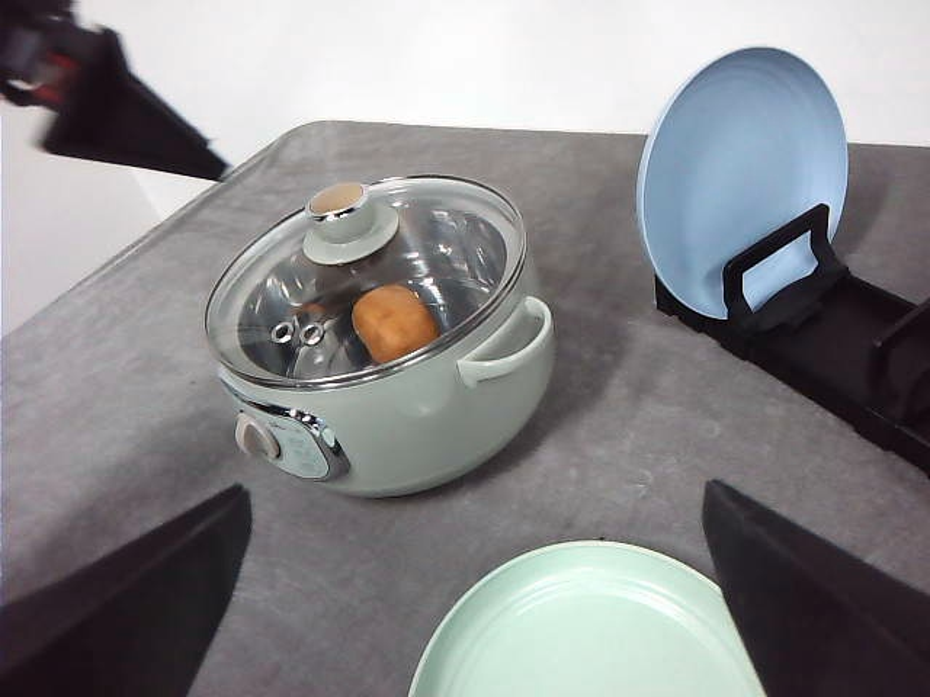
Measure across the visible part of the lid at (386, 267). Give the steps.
True size ≈ 23.8 cm
Edges: (210, 344), (516, 212)
Size in the image = sqrt((516 - 210)^2 + (344 - 212)^2) = 333 px
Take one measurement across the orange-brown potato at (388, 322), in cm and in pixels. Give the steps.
True size ≈ 5.4 cm
Edges: (361, 338), (422, 304)
Size in the image = sqrt((422 - 361)^2 + (338 - 304)^2) = 70 px
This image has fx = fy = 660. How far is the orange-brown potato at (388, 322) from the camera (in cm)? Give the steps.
Depth = focal length * true size / size in the image = 660 * 5.4 / 70 = 50.9 cm
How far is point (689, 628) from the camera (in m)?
0.37
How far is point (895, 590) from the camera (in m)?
0.09
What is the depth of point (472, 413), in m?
0.43
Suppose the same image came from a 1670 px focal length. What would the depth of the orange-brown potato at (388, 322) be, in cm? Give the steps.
Depth = focal length * true size / size in the image = 1670 * 5.4 / 70 = 128.8 cm
